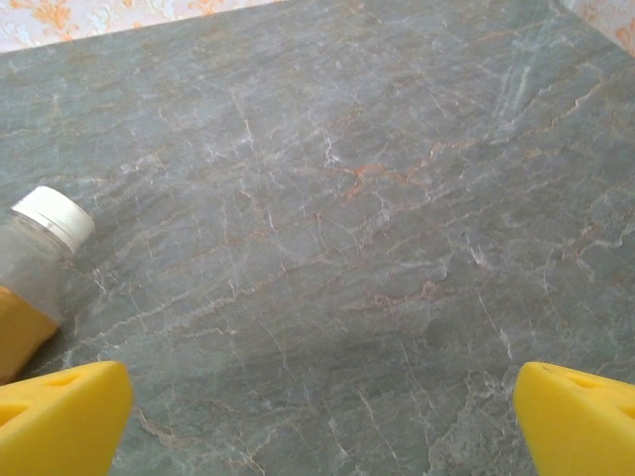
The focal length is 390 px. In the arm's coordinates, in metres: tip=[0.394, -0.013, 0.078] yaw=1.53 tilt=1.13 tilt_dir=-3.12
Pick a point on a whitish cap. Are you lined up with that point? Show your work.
Whitish cap: at (45, 205)
Where the gripper would land if it went straight down: (344, 436)
Offset right in the image ≈ -0.125 m
Offset up in the image ≈ 0.084 m
Image right, in the arm's axes = (cos(yaw), sin(yaw)) = (cos(1.53), sin(1.53)) = (0.041, 0.999)
Image up, in the arm's axes = (-sin(yaw), cos(yaw)) = (-0.999, 0.041)
Move = offset right × image right + offset up × image up = -0.125 × (0.041, 0.999) + 0.084 × (-0.999, 0.041) = (-0.089, -0.121) m
Goal = tip + move = (0.394, -0.013) + (-0.089, -0.121) = (0.305, -0.134) m
Length of the move = √((-0.089)² + (-0.121)²) = 0.150 m
Lined up (within 0.02 m)? 0.150 ≥ 0.02, so no
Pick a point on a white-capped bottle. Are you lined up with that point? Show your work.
White-capped bottle: at (47, 227)
Where the gripper would land if it went straight down: (344, 436)
Offset right in the image ≈ -0.122 m
Offset up in the image ≈ 0.075 m
Image right, in the arm's axes = (cos(yaw), sin(yaw)) = (cos(1.53), sin(1.53)) = (0.041, 0.999)
Image up, in the arm's axes = (-sin(yaw), cos(yaw)) = (-0.999, 0.041)
Move = offset right × image right + offset up × image up = -0.122 × (0.041, 0.999) + 0.075 × (-0.999, 0.041) = (-0.080, -0.119) m
Goal = tip + move = (0.394, -0.013) + (-0.080, -0.119) = (0.314, -0.132) m
Length of the move = √((-0.080)² + (-0.119)²) = 0.143 m
Lined up (within 0.02 m)? 0.143 ≥ 0.02, so no
